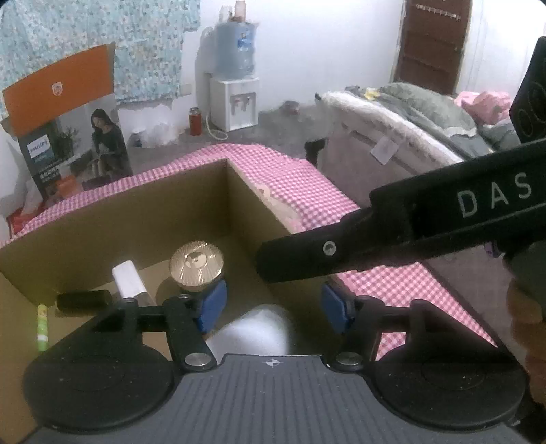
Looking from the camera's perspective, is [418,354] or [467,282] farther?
[467,282]

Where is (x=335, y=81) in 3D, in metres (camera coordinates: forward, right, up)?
(2.058, 0.569, 1.320)

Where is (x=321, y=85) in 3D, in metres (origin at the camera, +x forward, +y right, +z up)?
(2.014, 0.417, 1.225)

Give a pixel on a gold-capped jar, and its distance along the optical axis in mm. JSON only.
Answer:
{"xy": [197, 263], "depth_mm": 240}

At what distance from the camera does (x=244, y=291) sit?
271mm

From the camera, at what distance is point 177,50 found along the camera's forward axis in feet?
4.09

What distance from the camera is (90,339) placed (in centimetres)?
5.9

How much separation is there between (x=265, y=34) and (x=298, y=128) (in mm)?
752

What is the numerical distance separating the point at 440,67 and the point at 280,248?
3006mm

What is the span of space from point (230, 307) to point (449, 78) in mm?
2948

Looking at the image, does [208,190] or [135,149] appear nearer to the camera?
[208,190]

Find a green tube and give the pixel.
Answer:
(42, 328)

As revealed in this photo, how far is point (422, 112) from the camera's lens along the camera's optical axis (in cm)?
60.3

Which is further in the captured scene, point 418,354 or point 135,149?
point 135,149

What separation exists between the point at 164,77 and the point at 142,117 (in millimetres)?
293

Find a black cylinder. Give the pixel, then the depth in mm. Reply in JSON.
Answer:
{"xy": [84, 299], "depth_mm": 221}

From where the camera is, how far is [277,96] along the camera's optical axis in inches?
73.28

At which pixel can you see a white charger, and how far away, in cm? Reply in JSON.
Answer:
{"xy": [130, 280], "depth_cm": 22.1}

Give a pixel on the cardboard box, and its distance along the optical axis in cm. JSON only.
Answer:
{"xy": [102, 219], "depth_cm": 21.5}

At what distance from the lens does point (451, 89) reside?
192.5cm

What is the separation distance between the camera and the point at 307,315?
210 millimetres

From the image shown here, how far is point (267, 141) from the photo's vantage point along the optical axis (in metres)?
1.53
